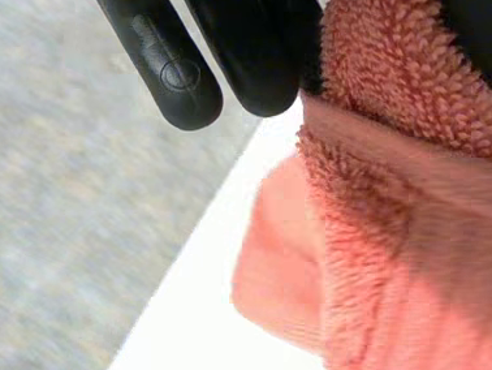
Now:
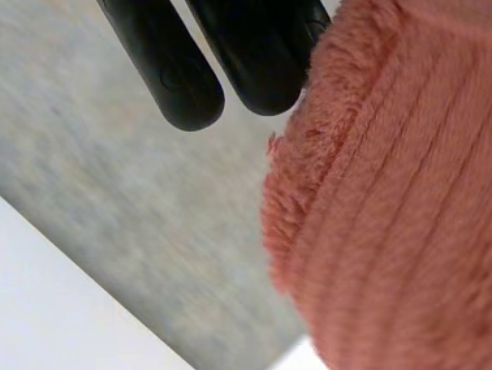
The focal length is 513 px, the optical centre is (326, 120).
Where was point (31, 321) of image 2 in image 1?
out of view
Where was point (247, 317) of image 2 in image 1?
[59, 323]
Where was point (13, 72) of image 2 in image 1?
out of view
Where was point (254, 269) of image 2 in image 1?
[49, 265]
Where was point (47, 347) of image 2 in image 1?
out of view
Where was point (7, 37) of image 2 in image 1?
out of view
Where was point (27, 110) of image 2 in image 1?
out of view
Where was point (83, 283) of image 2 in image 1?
out of view
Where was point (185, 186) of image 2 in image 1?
out of view
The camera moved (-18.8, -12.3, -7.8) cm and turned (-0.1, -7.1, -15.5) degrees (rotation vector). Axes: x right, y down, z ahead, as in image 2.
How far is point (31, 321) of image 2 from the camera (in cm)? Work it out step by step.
Match in image 1: out of view, so can't triangulate
Estimated depth ≈ 56.2 cm
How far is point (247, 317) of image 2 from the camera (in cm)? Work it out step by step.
Match in image 1: (59, 323)
Lens distortion: small
Without the rotation = (59, 323) rotated by (0.1, 7.1, 15.5) degrees = (94, 244)
Disparity in x = 94 - 247 = -153 px
Pixels from centre = 94 - 326 = -232 px
Depth = (focal length × move right - pixels from centre × move ahead) / disparity = (513 × (-18.8) - (-232) × (-7.8)) / (-153) = (-9644.4 - 1809.6) / (-153) = -11454 / (-153) = 74.9 cm
